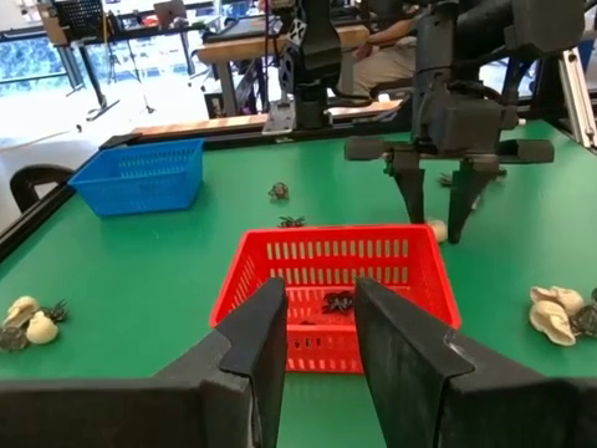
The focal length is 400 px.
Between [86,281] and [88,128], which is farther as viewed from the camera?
[88,128]

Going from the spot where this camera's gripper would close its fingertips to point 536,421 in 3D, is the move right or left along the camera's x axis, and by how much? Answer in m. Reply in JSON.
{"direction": "right", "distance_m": 0.018}

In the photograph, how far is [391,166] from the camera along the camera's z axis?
1.267ft

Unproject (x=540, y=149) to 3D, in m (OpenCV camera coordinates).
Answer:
(0.220, -0.067, 0.373)

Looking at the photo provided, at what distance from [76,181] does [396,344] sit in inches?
19.10

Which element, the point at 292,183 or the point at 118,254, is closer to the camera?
the point at 118,254

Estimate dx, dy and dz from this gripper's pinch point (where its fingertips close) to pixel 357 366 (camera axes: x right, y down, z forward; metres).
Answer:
(0.032, 0.072, 0.151)

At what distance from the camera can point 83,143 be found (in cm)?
304.8

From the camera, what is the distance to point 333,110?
71.9 centimetres

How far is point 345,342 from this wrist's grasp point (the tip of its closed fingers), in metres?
0.148

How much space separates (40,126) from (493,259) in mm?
3821

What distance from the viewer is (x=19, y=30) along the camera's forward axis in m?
3.209

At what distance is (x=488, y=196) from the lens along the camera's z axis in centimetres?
45.9

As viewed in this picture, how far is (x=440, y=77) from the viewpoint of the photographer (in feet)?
1.162

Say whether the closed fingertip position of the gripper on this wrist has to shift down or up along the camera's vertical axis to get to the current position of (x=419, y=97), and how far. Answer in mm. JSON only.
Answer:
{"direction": "up", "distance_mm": 136}

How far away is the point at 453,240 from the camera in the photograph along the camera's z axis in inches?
15.32

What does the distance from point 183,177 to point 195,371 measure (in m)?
0.434

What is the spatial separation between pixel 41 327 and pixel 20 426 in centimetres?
34.2

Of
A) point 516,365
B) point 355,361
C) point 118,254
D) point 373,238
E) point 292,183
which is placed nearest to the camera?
point 516,365

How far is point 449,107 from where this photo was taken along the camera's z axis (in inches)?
12.70

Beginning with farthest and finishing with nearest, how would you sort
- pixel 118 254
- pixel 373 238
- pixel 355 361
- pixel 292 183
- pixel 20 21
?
pixel 20 21 → pixel 292 183 → pixel 118 254 → pixel 373 238 → pixel 355 361

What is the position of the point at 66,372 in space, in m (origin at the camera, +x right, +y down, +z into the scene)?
(-0.175, 0.112, 0.293)

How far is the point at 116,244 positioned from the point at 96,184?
0.079m

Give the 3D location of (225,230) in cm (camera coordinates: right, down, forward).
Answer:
(-8.1, 0.8, 44.8)

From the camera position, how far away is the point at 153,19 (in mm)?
3198

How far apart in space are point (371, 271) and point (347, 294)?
27 mm
